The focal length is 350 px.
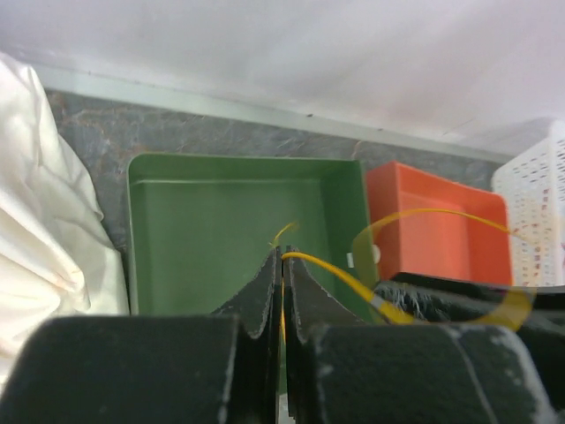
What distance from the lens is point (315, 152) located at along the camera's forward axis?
1.243 feet

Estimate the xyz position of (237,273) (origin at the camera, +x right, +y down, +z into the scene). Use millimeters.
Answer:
(-45, 54, 309)

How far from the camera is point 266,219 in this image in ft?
1.088

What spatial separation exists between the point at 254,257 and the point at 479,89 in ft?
0.978

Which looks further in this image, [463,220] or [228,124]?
[463,220]

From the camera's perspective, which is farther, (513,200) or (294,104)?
(513,200)

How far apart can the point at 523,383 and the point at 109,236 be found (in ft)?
0.933

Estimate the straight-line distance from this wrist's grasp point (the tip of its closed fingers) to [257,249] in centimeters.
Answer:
17.5

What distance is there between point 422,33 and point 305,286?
26.4 cm

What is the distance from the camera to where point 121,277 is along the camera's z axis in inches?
9.88

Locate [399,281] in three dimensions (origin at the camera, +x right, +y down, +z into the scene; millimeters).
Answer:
(68, 41, 209)

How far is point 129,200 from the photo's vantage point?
0.732 ft

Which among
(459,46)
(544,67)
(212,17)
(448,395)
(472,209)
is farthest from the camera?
(472,209)

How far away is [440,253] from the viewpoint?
0.436 meters

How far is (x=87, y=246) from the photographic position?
0.231 metres

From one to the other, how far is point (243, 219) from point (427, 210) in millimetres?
250

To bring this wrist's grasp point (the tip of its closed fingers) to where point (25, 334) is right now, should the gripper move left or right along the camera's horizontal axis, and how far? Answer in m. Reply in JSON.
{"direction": "left", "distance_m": 0.138}

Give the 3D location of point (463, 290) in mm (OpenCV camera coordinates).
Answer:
(96, 42, 188)

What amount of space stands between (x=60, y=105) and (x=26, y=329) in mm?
175

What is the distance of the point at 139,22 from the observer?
0.811ft

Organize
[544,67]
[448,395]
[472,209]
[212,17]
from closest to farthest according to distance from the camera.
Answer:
1. [448,395]
2. [212,17]
3. [544,67]
4. [472,209]

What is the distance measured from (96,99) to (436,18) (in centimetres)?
27.8

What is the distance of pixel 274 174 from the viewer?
32.7cm

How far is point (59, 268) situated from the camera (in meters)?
0.192

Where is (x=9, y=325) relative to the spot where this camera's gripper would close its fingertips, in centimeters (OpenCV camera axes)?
(-14.3, 4.0, 2.9)

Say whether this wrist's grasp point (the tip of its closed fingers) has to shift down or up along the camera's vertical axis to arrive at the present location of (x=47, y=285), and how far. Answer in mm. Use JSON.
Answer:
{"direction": "down", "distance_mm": 21}

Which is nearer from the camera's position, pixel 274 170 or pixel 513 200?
pixel 274 170
